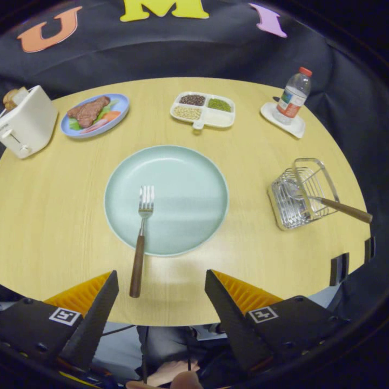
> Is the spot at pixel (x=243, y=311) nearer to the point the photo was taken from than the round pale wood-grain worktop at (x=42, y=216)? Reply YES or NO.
YES
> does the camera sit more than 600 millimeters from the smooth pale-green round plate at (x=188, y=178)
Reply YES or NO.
NO
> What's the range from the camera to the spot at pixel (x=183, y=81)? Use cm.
roughly 51.2 centimeters
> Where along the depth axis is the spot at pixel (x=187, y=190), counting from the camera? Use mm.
roughly 294 millimeters
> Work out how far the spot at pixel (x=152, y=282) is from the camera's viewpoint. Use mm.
roughly 222 millimeters
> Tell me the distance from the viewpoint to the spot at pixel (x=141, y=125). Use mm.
roughly 377 millimeters
